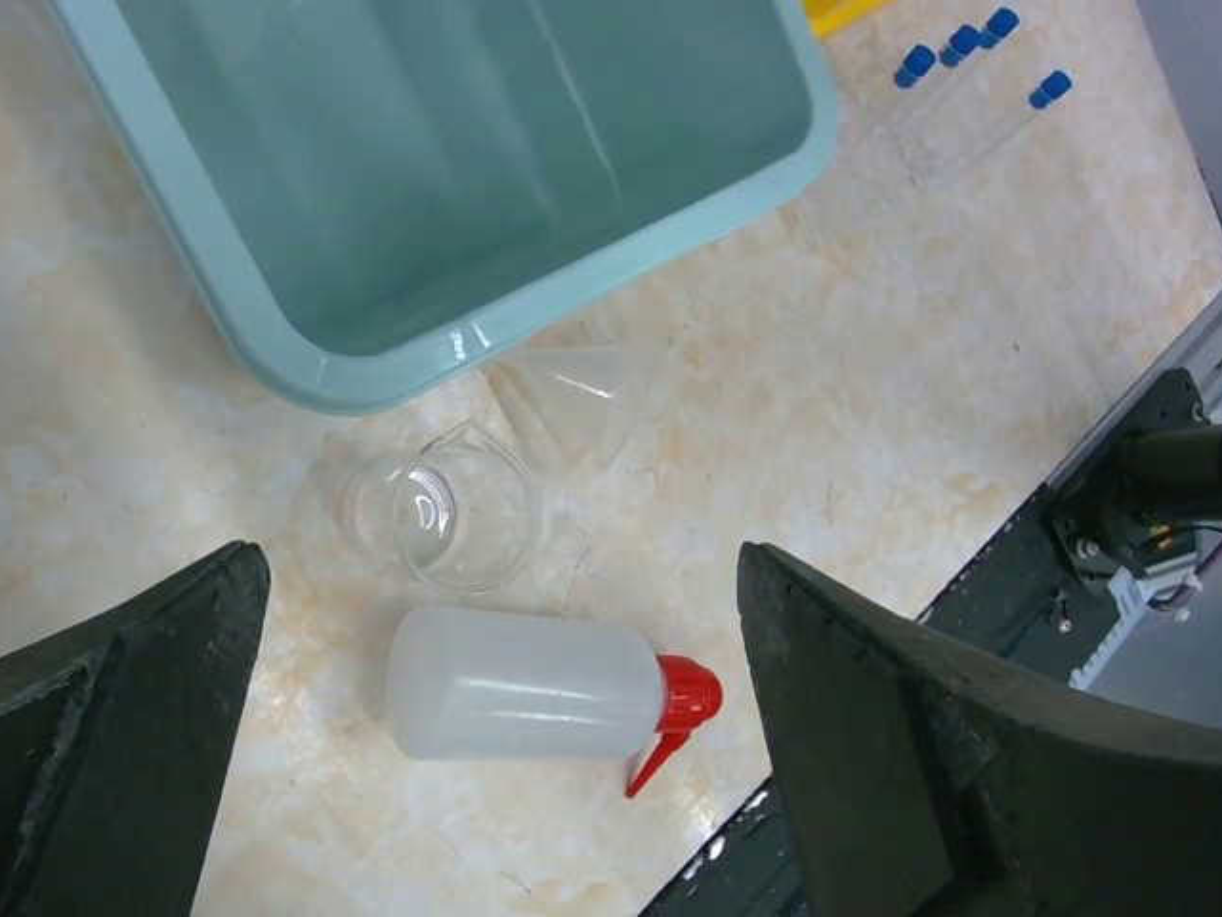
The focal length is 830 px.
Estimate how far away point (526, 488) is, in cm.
37.9
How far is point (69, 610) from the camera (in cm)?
29.8
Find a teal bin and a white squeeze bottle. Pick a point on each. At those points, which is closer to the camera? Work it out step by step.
Teal bin: at (426, 163), depth: about 36.3 cm
White squeeze bottle: at (510, 686), depth: about 31.4 cm
Compare the depths: 31.4 < 36.3
Closer: white squeeze bottle
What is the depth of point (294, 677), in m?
0.331
